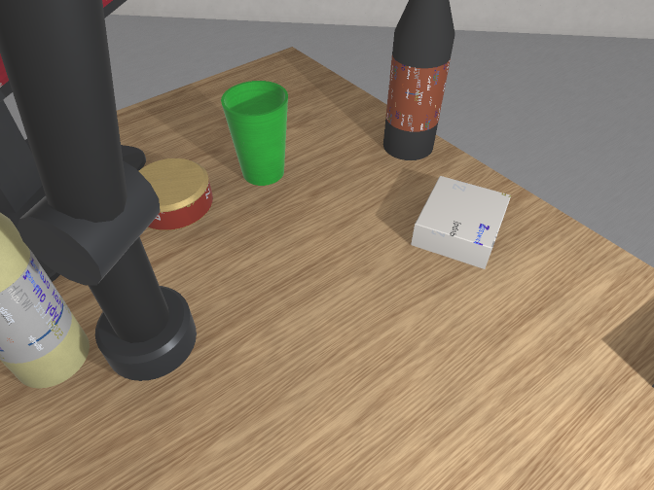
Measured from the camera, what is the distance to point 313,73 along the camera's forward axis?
72.7 cm

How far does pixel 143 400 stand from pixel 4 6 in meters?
0.292

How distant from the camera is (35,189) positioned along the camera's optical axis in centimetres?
53.2

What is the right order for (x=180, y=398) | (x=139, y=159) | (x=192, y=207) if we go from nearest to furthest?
(x=180, y=398), (x=192, y=207), (x=139, y=159)

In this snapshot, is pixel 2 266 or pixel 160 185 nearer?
pixel 2 266

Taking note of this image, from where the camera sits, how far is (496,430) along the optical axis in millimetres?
367

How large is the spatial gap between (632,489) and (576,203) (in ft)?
5.759

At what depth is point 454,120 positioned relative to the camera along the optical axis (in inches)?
90.13

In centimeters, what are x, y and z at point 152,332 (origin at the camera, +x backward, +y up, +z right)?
(-37.4, -6.8, -13.5)

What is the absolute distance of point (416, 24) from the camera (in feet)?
1.567

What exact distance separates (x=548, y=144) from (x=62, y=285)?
83.92 inches

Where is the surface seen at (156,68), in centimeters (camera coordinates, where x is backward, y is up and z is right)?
(-265.0, 96.4, -93.4)

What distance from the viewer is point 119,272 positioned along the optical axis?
0.318 meters

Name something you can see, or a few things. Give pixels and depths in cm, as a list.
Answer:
- can [178,192]: 49.4 cm
- cup [259,129]: 49.1 cm
- box [460,221]: 47.2 cm

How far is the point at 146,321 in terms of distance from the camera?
0.362 metres

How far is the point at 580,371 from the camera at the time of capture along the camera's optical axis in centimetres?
40.0

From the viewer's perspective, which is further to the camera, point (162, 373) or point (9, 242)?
point (162, 373)

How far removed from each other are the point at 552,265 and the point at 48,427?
17.82 inches
